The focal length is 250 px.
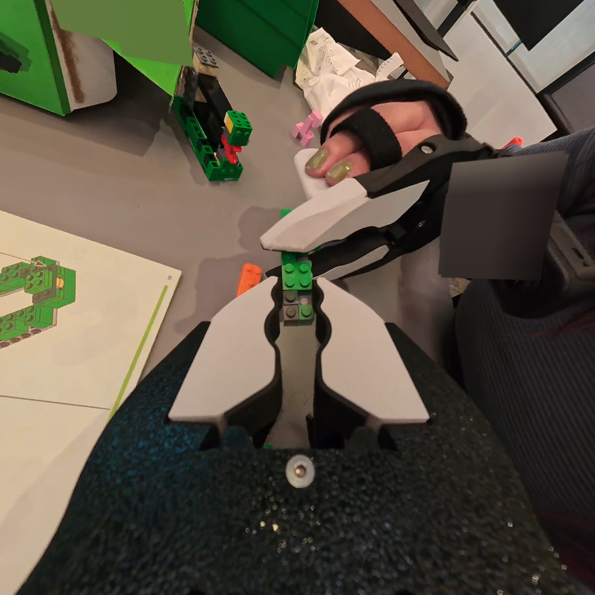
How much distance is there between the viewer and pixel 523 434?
0.199m

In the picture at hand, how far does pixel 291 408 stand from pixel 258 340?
0.427 ft

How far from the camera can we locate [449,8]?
2.494m

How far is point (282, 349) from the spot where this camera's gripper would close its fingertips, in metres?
0.085

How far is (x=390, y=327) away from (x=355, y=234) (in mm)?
92

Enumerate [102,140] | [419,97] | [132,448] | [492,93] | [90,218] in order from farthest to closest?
[492,93]
[102,140]
[90,218]
[419,97]
[132,448]

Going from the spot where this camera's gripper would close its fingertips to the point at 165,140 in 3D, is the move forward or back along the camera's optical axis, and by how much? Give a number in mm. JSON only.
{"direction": "forward", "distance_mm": 84}

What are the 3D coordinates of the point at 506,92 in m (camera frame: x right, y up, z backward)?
(2.708, 2.659, -3.234)

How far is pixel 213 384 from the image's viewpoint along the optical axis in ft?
0.234

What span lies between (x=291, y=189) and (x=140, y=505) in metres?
0.297

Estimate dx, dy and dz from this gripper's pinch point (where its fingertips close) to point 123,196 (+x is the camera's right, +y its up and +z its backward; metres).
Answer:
(-0.133, 0.068, -0.046)

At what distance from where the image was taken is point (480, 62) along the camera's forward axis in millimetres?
3037

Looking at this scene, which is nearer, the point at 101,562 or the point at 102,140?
the point at 101,562

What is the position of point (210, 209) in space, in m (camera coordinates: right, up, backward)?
(-0.079, 0.080, -0.226)

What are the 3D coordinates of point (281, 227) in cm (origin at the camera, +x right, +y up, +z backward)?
(-0.8, 3.5, -12.4)

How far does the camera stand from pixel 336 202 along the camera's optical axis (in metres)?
0.120

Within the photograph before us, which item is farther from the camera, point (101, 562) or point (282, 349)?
point (282, 349)

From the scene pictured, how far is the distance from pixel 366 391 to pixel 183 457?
48 mm

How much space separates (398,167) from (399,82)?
7.5 centimetres

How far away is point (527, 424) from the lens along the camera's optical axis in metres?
0.198

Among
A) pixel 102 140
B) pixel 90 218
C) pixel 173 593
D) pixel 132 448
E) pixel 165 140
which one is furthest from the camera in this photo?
pixel 165 140

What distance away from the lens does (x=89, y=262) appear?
6.36 inches

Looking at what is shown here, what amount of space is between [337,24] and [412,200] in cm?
59.1

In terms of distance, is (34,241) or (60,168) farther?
(60,168)

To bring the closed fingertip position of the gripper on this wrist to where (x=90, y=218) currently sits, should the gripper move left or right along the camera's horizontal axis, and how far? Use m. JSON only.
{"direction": "left", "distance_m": 0.144}

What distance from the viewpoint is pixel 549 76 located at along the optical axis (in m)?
3.087

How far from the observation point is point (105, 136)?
0.201 meters
